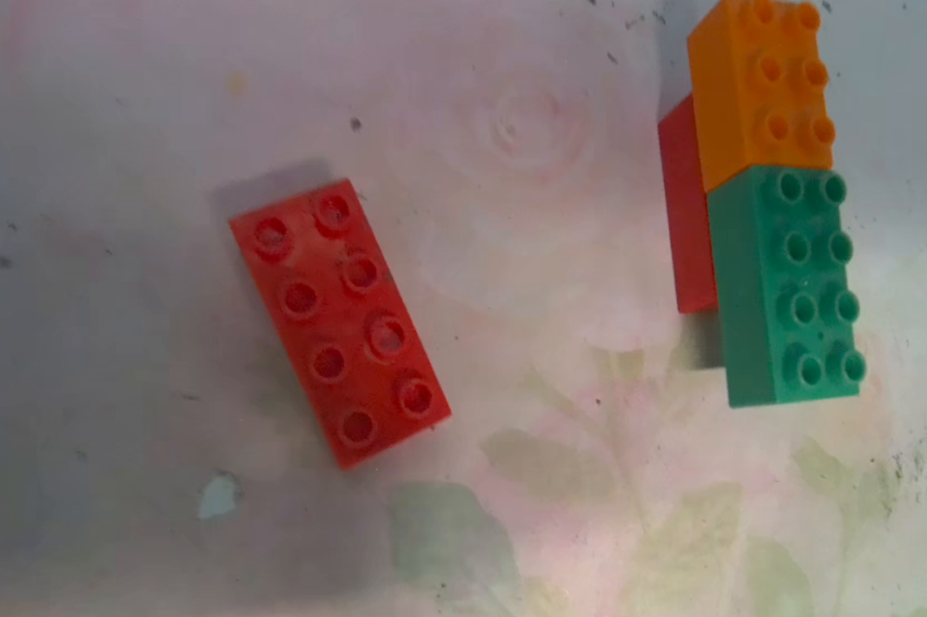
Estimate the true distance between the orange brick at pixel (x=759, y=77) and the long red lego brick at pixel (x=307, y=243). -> 12.6 centimetres
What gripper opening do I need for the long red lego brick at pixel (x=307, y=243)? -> 3.0 centimetres
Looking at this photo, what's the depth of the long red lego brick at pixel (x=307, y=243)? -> 13.4 centimetres
